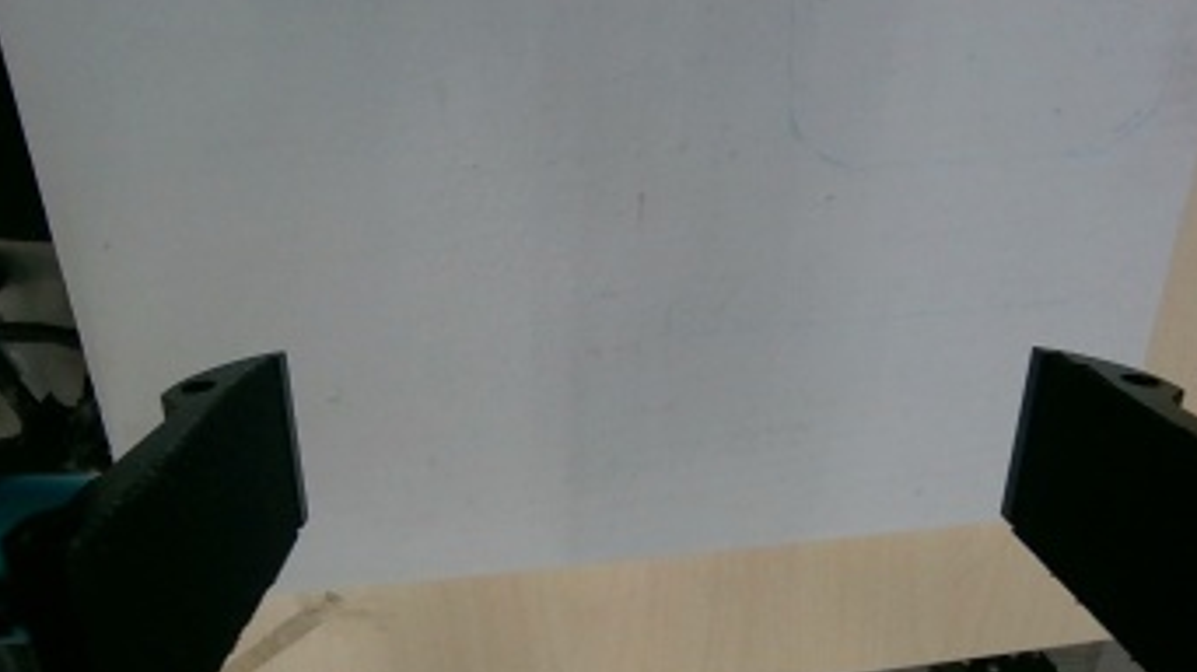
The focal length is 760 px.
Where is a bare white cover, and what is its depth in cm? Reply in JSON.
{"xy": [617, 229], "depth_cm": 32.8}
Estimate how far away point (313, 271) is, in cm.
31.8
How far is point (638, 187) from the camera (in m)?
0.322
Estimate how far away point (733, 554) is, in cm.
42.3
